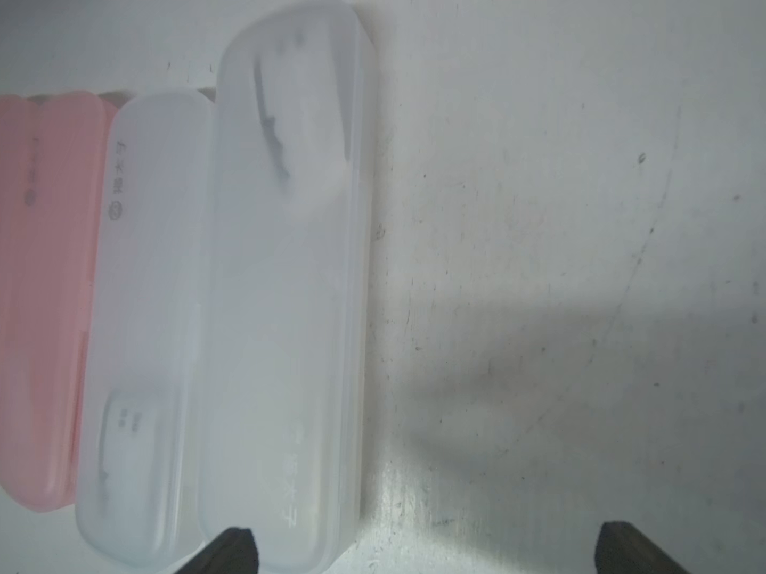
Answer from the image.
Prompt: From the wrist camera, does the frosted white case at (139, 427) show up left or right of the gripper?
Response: left

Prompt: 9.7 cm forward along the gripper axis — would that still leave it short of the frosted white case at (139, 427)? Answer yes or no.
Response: no

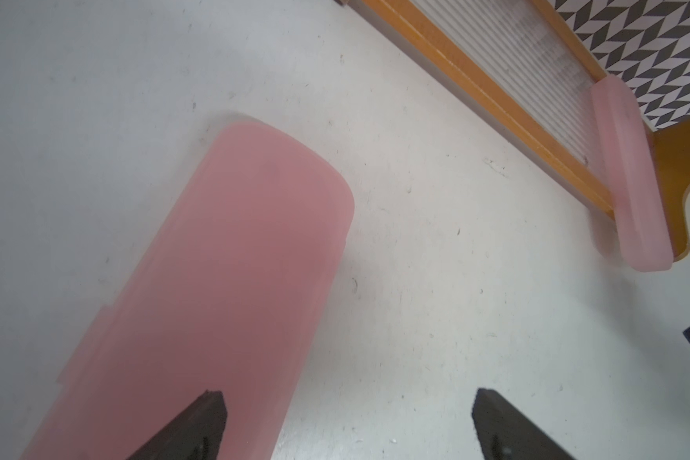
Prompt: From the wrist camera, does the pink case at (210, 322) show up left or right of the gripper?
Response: left

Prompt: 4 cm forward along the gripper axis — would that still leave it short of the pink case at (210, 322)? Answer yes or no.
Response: no

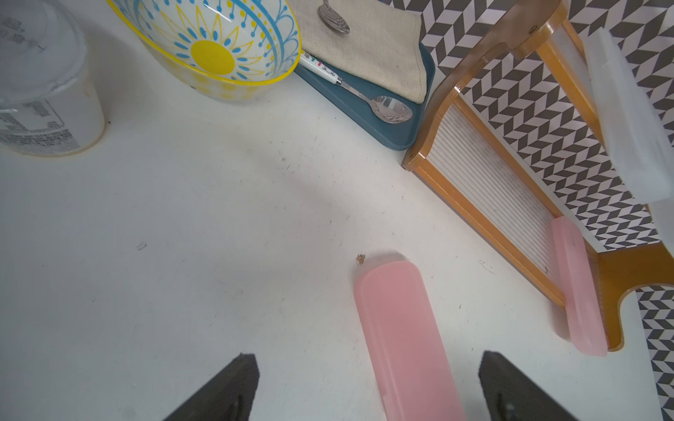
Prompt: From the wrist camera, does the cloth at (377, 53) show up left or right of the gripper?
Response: right

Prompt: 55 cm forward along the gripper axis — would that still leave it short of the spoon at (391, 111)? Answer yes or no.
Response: no

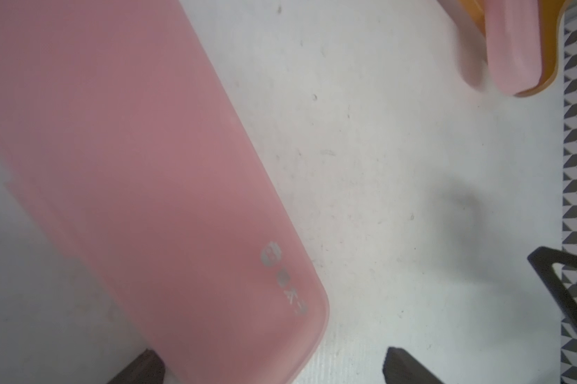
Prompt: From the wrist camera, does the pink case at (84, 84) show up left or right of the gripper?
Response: left

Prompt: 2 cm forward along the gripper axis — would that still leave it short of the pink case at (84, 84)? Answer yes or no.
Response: yes

